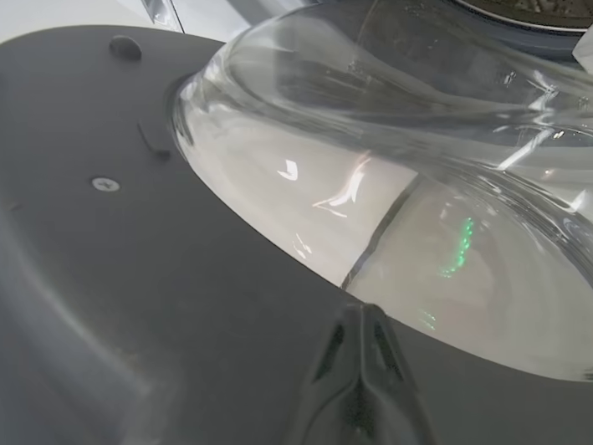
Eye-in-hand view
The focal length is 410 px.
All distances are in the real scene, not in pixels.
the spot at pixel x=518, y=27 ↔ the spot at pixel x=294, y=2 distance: 0.20 metres
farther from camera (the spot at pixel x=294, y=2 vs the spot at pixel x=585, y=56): The spot at pixel x=294, y=2
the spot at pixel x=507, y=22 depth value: 0.35 metres
